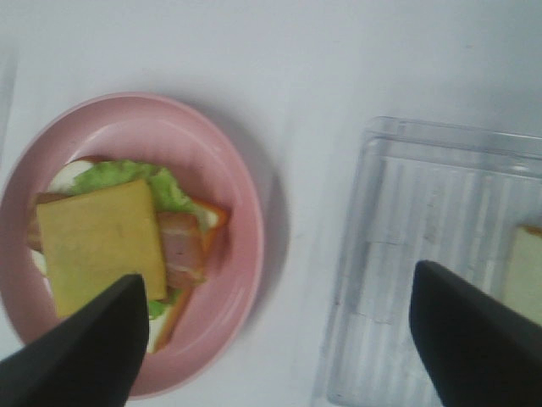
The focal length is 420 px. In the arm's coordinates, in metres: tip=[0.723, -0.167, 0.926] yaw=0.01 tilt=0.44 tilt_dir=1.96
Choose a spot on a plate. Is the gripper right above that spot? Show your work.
Plate: at (147, 127)
Spot straight below the gripper: (308, 243)
Offset right in the image ≈ -0.115 m
Offset up in the image ≈ 0.082 m
Image right, in the arm's axes = (cos(yaw), sin(yaw)) = (cos(0.01), sin(0.01)) = (1.000, 0.010)
Image up, in the arm's axes = (-sin(yaw), cos(yaw)) = (-0.010, 1.000)
Move = offset right · image right + offset up · image up = -0.115 · (1.000, 0.010) + 0.082 · (-0.010, 1.000) = (-0.116, 0.081) m
New position = tip + move = (0.723, -0.167) + (-0.116, 0.081) = (0.607, -0.086) m
Length of the move = √((-0.116)² + 0.081²) = 0.141 m
Lined up (within 0.02 m)? 0.141 ≥ 0.02, so no
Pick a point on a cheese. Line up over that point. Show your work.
Cheese: at (100, 236)
Spot straight below the gripper: (308, 243)
Offset right in the image ≈ -0.138 m
Offset up in the image ≈ 0.005 m
Image right, in the arm's axes = (cos(yaw), sin(yaw)) = (cos(0.01), sin(0.01)) = (1.000, 0.010)
Image up, in the arm's axes = (-sin(yaw), cos(yaw)) = (-0.010, 1.000)
Move = offset right · image right + offset up · image up = -0.138 · (1.000, 0.010) + 0.005 · (-0.010, 1.000) = (-0.138, 0.004) m
New position = tip + move = (0.723, -0.167) + (-0.138, 0.004) = (0.585, -0.163) m
Length of the move = √((-0.138)² + 0.004²) = 0.138 m
Lined up before moving (within 0.02 m)? 0.138 ≥ 0.02, so no
